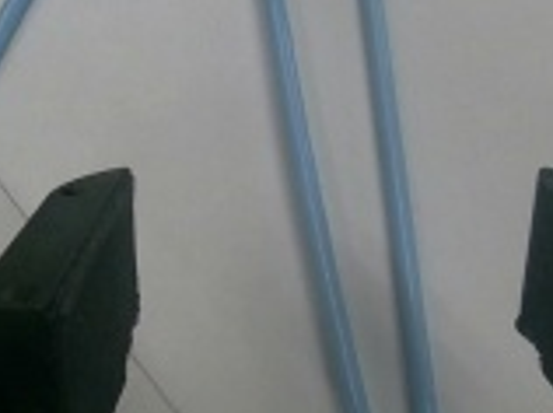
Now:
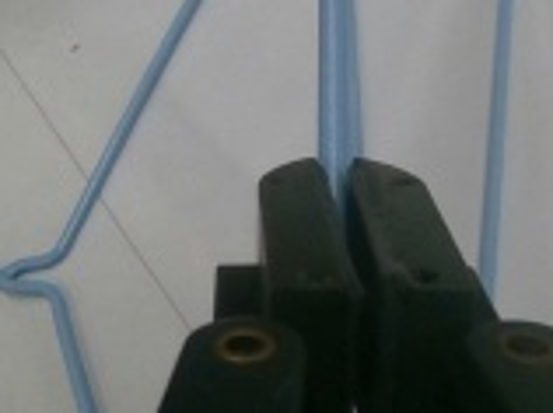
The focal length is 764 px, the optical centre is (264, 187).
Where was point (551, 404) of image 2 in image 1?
on the gripper
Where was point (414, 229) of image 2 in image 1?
on the gripper
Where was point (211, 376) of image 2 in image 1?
on the gripper
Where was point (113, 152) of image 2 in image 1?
out of view
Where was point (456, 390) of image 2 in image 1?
on the gripper
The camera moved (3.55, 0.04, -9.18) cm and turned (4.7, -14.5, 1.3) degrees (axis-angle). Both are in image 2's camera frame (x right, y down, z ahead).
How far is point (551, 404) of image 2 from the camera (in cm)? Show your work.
Same point in image 1: it moves with the camera, so can't triangulate
Depth ≈ 6.3 cm
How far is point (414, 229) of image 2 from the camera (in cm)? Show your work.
Same point in image 1: it moves with the camera, so can't triangulate
Depth ≈ 8.9 cm
